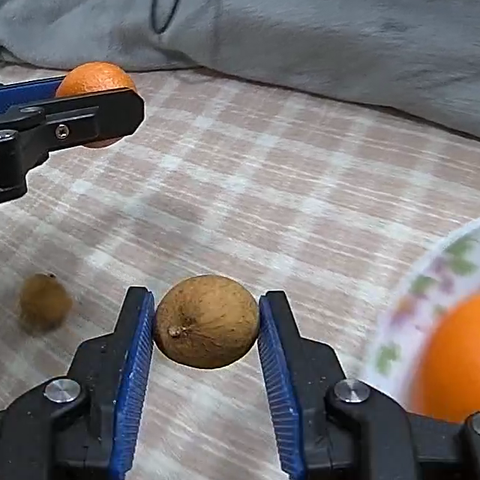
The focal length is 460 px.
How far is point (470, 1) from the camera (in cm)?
22.4
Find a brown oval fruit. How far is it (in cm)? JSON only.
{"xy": [205, 322], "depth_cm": 11.0}
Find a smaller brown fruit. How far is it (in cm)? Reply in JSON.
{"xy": [43, 302], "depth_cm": 22.9}
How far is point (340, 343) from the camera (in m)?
0.20
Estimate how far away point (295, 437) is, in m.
0.07
